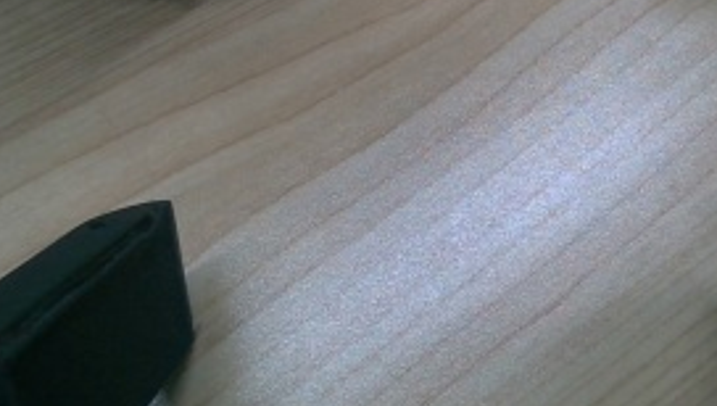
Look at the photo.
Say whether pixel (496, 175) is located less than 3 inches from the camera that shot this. nope
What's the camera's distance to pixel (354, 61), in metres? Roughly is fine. 0.12 metres
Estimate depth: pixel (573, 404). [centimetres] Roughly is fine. 9 centimetres
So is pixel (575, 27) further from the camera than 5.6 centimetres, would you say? yep
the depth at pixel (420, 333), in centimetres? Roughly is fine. 9 centimetres
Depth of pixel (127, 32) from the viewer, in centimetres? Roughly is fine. 13 centimetres
